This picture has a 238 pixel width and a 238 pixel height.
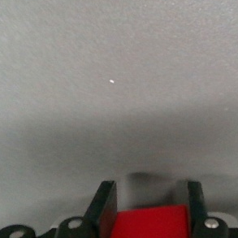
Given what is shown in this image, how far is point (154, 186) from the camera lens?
17.1 cm

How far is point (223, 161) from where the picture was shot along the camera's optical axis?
0.525 ft

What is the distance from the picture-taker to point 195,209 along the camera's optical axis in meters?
0.131

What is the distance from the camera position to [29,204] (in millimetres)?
188

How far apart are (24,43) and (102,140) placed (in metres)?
0.065

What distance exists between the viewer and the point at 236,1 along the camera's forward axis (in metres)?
0.143

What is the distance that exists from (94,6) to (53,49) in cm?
3.1

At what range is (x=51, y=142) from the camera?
7.00 inches

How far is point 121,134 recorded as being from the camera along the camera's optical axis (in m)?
0.169

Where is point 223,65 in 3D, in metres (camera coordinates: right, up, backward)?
(0.052, 0.027, -0.150)

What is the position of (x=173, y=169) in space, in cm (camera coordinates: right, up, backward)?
(2.9, -2.7, -16.6)

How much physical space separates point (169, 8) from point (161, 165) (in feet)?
0.267

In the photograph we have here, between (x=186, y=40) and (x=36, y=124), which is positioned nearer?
(x=186, y=40)

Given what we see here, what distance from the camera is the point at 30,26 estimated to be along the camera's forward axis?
0.549 ft

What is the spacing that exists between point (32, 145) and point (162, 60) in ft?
0.275

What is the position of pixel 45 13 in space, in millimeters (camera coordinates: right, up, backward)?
(-37, 54, -164)

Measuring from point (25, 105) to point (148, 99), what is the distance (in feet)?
0.219

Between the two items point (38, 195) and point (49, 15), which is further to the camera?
point (38, 195)

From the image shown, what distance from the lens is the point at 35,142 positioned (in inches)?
7.08

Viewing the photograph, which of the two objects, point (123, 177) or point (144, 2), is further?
point (123, 177)

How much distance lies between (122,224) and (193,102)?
0.220ft
